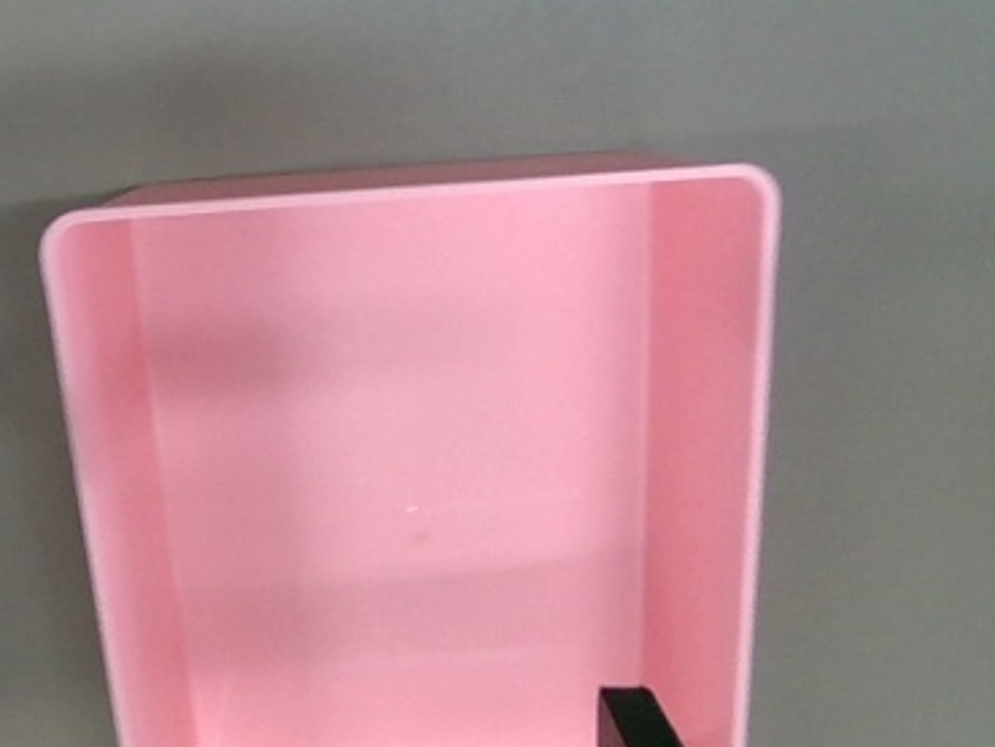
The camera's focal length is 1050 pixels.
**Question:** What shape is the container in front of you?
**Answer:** It is rectangular with rounded corners.

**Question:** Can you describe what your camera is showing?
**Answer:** An empty pink bin sits on a plain grey surface, with a dark gripper finger poking in at the bottom edge of the view.

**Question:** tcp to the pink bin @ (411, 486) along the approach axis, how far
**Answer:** about 30.6 centimeters

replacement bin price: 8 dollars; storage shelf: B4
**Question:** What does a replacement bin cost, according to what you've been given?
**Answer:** A replacement bin costs 8 dollars.

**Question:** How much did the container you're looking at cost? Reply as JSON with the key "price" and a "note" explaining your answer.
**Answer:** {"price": null, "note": "I can't tell the price from the photo."}

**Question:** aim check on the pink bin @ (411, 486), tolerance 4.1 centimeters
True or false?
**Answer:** false

